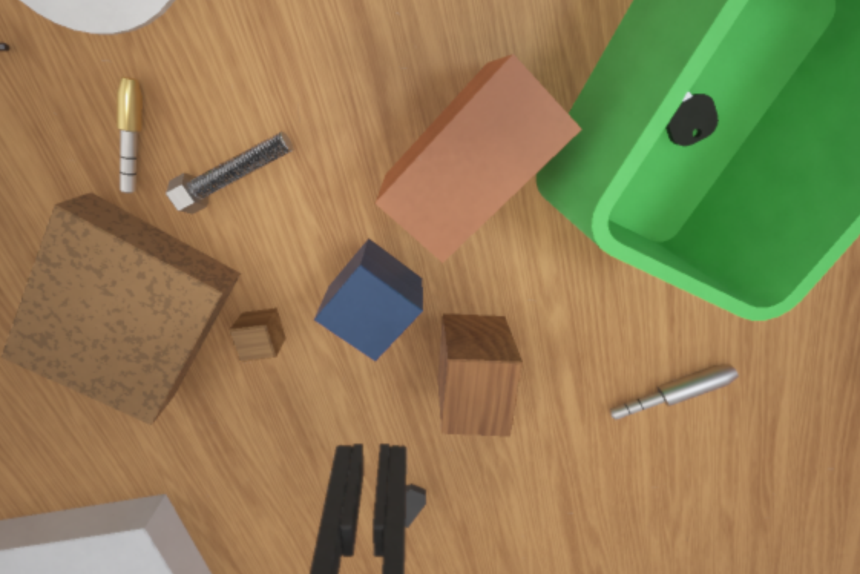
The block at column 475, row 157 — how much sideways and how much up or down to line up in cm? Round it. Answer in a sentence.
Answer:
The gripper is lined up with the block at column 475, row 157 once it moves 3 cm to the right and 6 cm up.
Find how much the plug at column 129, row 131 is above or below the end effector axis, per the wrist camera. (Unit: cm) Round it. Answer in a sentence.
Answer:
In the tool frame, the plug at column 129, row 131's up/down displacement from the approach line is 7 cm up.
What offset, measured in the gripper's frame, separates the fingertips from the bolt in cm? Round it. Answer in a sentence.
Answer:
For the jaws to reach the bolt, they need to travel 9 cm to the left, 4 cm up and 11 cm forward.
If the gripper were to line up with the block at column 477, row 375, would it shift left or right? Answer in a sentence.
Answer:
Relative to my fingers, the block at column 477, row 375 is on my right.
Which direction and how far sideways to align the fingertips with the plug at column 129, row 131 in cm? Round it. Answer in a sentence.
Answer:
With respect to the gripper tips, the lateral displacement of the plug at column 129, row 131 is 12 cm to the left.
